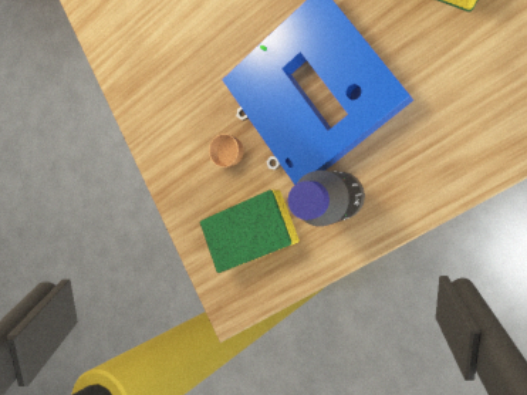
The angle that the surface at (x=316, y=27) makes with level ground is 0°.
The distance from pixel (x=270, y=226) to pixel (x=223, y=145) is 0.108 metres.
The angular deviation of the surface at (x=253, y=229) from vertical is 90°.
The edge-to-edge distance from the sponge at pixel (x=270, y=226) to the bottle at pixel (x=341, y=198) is 0.035 metres.
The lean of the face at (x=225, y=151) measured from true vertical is 88°.
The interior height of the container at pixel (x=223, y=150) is 0.012 metres.
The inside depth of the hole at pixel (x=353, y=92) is 0.017 metres.
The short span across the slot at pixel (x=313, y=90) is 0.025 metres.
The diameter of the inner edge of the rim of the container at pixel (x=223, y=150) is 0.033 metres.
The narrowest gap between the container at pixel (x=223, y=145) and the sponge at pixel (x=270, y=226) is 0.042 metres.
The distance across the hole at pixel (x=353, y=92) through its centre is 0.015 metres.
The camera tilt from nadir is 26°.
